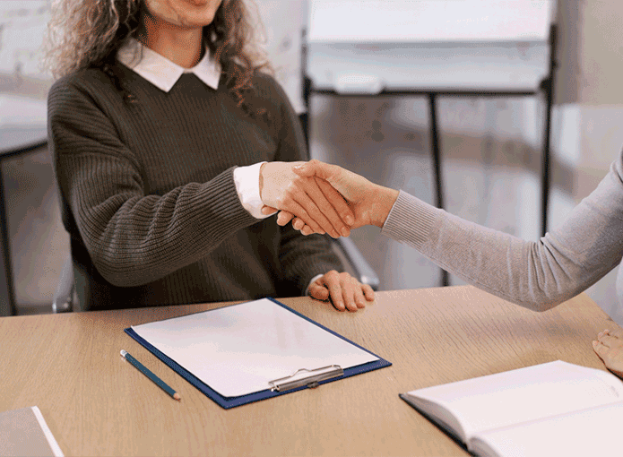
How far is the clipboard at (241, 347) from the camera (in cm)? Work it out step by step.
Endpoints: (125, 330), (390, 363)
Real size ≈ 35.6 cm
Apparent size = sqrt((390 - 125)^2 + (363 - 330)^2) = 267 px
Focal length ≈ 570 px
Depth = focal length * real size / apparent size = 570 * 35.6 / 267 = 76.0 cm
